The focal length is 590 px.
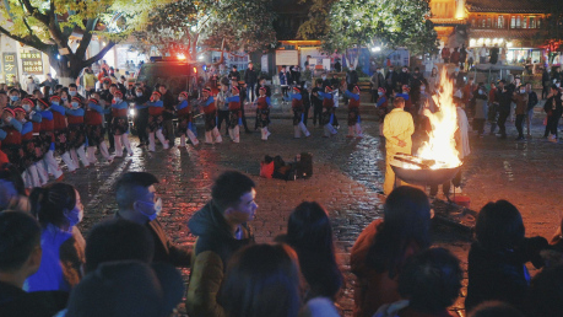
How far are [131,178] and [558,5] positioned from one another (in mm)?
49436

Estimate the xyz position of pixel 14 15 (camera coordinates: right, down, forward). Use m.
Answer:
(-8.37, -4.47, 19.36)

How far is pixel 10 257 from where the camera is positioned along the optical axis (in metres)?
2.69

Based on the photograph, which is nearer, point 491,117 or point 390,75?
point 491,117

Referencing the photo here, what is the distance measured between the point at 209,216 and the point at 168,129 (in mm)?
13883

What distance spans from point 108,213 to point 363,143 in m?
9.24

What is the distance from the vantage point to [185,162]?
46.2 feet

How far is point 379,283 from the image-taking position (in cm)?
334

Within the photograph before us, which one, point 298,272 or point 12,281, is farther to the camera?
point 12,281

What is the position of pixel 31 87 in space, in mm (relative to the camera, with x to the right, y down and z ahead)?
(-9527, -2674, 23374)

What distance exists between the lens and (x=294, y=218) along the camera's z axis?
134 inches

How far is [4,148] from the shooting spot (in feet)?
34.2

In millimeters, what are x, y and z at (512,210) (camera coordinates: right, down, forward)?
(1342, 303, 3374)

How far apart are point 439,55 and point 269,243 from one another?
132ft

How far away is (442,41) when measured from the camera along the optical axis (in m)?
41.5

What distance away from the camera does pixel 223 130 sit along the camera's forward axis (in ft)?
68.5

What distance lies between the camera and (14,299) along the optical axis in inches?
102

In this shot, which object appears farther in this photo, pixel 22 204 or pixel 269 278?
pixel 22 204

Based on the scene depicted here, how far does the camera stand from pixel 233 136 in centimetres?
1749

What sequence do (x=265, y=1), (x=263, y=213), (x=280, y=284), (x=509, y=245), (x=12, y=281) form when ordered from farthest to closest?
(x=265, y=1), (x=263, y=213), (x=509, y=245), (x=12, y=281), (x=280, y=284)

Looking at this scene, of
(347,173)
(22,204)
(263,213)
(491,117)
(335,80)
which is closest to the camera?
(22,204)

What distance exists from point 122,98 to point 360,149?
631cm

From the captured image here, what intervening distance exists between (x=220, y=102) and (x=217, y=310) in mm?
15051
